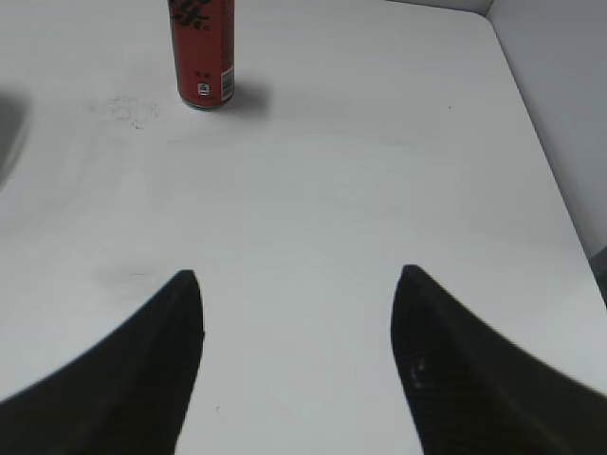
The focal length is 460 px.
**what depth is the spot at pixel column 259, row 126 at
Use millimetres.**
Its depth is about 449 mm.

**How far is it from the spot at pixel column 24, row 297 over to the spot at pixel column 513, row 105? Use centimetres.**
The distance is about 50.0 cm.

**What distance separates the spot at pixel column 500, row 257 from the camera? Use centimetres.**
The spot at pixel column 500, row 257 sits about 38.8 cm away.

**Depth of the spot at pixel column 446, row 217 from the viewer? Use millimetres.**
The camera is 408 mm from the spot at pixel column 446, row 217.

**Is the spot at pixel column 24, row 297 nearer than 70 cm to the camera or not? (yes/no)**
yes

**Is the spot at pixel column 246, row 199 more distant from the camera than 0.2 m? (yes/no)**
yes

